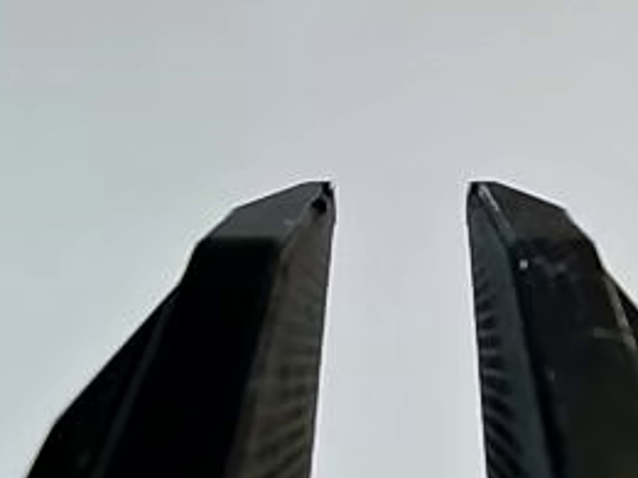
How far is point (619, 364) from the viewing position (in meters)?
0.060

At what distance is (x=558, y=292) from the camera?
67 millimetres

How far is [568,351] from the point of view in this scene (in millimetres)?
61

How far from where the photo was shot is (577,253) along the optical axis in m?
0.071

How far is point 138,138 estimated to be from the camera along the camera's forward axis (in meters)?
0.314
